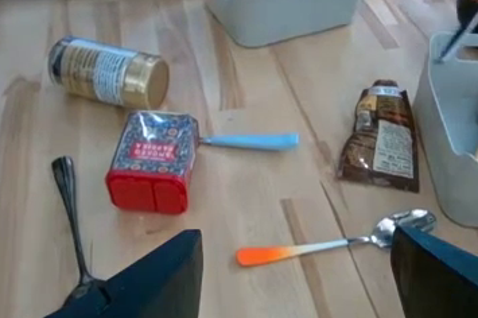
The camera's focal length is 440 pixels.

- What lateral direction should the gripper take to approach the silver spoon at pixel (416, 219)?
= right
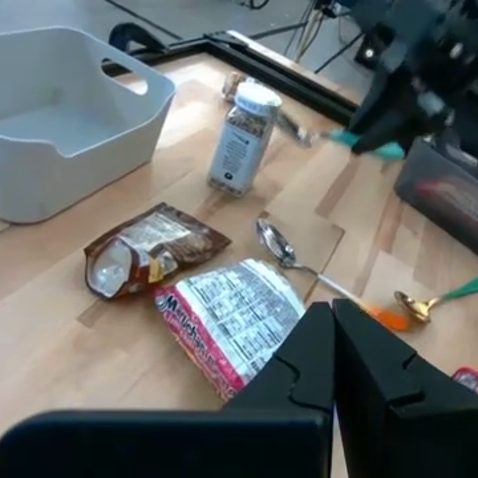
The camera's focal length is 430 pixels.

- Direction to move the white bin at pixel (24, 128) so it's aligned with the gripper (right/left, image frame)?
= right
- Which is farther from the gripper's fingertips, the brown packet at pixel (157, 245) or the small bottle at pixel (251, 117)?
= small bottle
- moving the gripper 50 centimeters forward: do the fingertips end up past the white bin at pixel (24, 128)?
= yes
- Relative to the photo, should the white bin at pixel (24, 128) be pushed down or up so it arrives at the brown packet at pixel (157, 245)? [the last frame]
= down
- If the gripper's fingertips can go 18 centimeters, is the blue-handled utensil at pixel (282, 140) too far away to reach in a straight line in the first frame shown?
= yes
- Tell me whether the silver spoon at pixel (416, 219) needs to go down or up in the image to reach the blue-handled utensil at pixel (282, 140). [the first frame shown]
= up
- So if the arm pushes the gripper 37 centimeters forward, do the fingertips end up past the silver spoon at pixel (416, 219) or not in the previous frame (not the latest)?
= yes
